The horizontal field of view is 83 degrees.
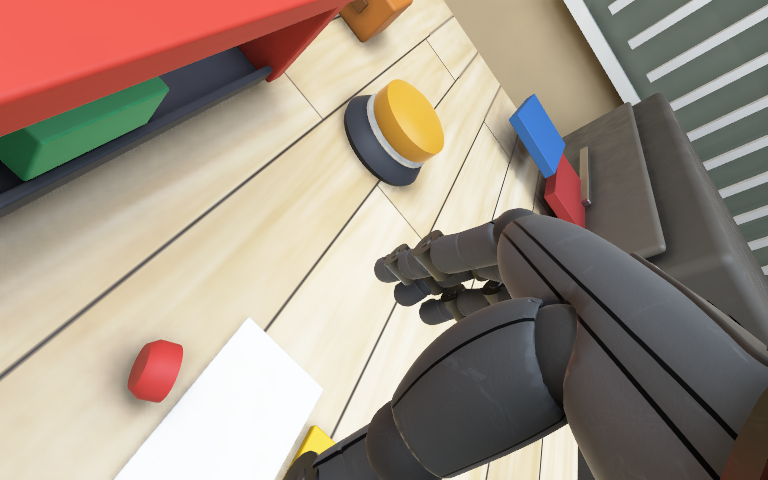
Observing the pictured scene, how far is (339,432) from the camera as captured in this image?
14.47 inches

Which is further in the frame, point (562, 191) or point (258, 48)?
point (562, 191)

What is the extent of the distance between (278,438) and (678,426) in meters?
0.319

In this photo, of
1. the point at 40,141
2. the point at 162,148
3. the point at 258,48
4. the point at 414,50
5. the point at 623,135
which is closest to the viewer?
the point at 40,141

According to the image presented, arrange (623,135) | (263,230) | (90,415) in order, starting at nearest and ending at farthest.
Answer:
(90,415) < (263,230) < (623,135)

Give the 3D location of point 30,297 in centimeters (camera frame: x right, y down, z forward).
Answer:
(-20.6, 3.3, 25.4)

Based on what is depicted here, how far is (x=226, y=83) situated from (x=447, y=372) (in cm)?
39.8

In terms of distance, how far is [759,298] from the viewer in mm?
714

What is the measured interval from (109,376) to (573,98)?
165.8cm

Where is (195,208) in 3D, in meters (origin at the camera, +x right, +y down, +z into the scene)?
(-0.152, -0.025, 0.353)

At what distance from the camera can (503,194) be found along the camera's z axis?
2.712ft

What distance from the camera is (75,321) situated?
26.5 centimetres

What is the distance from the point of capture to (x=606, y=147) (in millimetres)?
1164

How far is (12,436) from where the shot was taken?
22.6 centimetres

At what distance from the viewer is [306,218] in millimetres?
436

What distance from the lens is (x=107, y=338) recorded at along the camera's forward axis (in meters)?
0.274

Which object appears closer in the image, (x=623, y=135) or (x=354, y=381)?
(x=354, y=381)

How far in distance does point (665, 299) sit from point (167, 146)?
0.372 metres

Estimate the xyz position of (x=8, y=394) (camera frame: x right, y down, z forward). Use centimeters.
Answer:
(-19.9, 8.2, 23.1)

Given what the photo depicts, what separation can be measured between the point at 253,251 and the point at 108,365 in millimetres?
139

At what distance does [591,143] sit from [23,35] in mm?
1328

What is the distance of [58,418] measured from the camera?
24.2 cm
